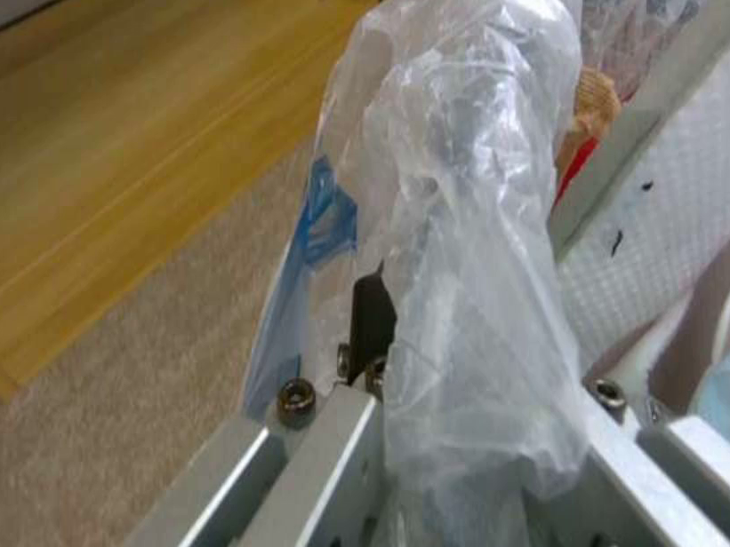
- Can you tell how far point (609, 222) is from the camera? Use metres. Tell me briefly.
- About 0.114 m.
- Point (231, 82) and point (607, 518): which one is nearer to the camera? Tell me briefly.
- The nearer one is point (607, 518).
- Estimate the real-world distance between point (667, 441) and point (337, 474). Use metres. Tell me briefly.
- Straight line: 0.062 m.
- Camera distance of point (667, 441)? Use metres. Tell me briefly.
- Somewhere near 0.081 m.
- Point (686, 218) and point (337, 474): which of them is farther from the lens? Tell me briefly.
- Looks like point (686, 218).
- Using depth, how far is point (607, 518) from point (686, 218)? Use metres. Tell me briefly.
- approx 0.081 m
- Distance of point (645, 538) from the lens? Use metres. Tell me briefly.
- Maybe 0.065 m.
